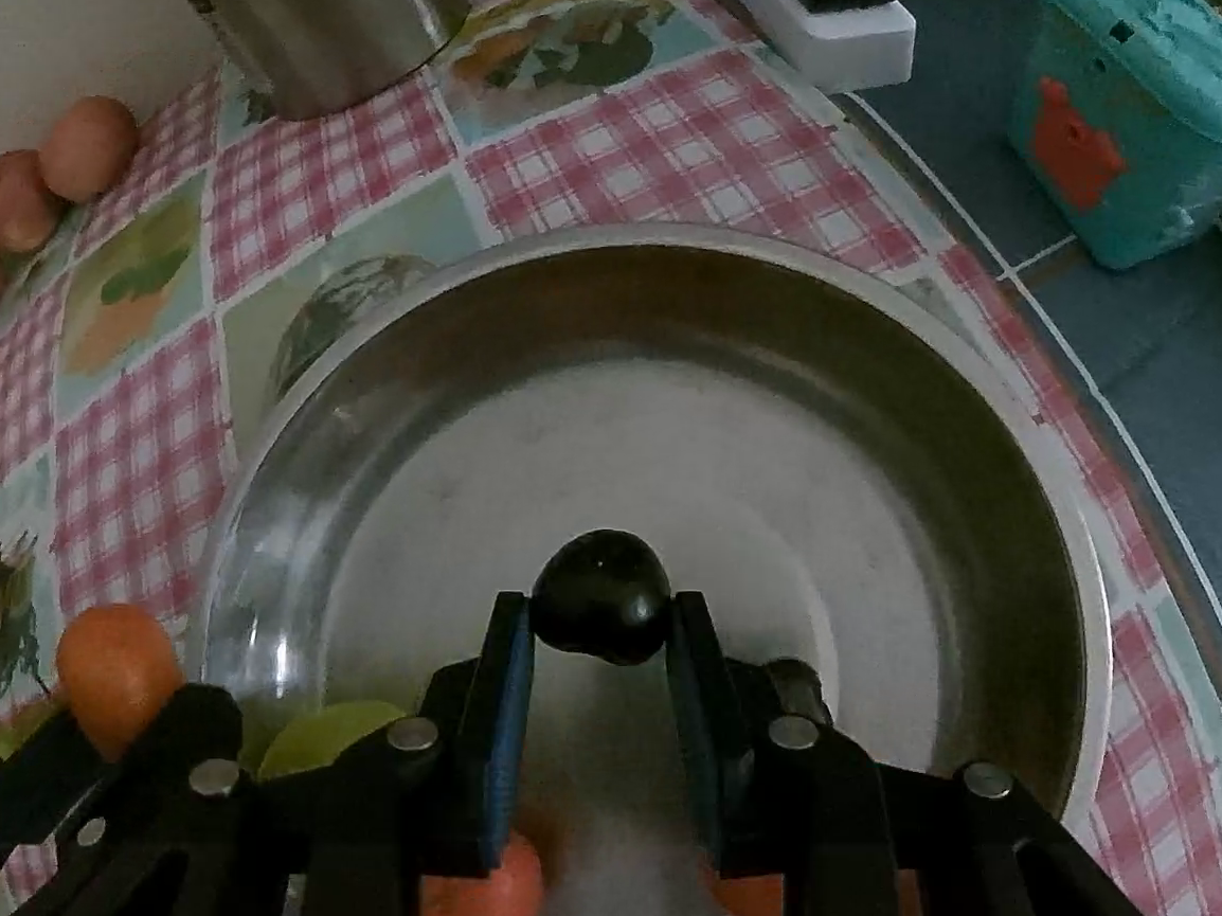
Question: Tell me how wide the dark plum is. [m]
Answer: around 0.024 m

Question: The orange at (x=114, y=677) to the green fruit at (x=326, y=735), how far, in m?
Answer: around 0.056 m

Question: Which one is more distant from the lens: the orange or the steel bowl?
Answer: the steel bowl

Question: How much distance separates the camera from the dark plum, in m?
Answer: around 0.110 m

